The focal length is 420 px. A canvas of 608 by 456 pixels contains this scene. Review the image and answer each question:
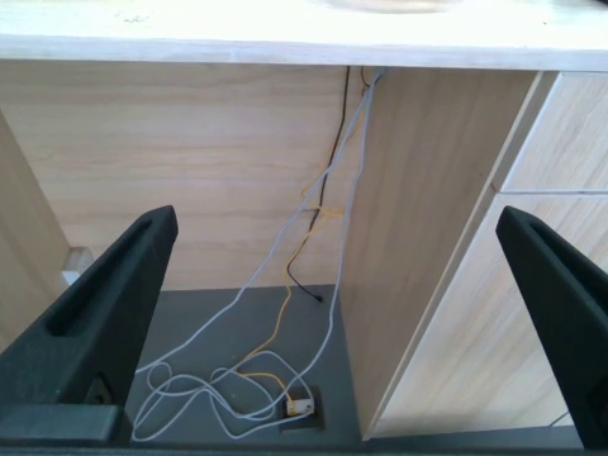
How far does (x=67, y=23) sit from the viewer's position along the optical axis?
0.309 meters

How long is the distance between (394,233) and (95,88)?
0.633 meters

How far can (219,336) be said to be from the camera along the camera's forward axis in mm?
1194

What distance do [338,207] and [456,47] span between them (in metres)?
0.780

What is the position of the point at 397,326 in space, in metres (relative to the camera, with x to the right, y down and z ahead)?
(0.164, 0.172, 0.733)

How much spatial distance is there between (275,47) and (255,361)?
989 millimetres

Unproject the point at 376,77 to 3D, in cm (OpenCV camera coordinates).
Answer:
(14.2, -28.6, 81.7)

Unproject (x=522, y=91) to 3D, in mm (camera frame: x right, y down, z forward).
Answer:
(191, -118, 368)

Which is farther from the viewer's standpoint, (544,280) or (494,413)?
(494,413)

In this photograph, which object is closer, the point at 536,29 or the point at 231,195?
the point at 536,29

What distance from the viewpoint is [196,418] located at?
3.466 ft

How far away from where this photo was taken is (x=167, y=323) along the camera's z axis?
1214 mm

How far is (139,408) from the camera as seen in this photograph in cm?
107.1

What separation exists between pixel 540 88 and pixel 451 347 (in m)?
0.427

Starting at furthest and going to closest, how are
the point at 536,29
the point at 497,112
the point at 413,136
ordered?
1. the point at 413,136
2. the point at 497,112
3. the point at 536,29

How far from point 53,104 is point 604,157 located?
3.004 ft

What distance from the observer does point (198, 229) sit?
44.04 inches

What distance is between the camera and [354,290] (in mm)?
1075

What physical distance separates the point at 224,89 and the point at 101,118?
261 mm

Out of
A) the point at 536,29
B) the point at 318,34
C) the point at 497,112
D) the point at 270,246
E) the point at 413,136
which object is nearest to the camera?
the point at 318,34

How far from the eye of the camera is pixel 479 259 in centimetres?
48.9

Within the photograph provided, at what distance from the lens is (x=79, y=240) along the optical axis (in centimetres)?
112.0

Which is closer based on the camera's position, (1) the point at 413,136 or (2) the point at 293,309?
(1) the point at 413,136
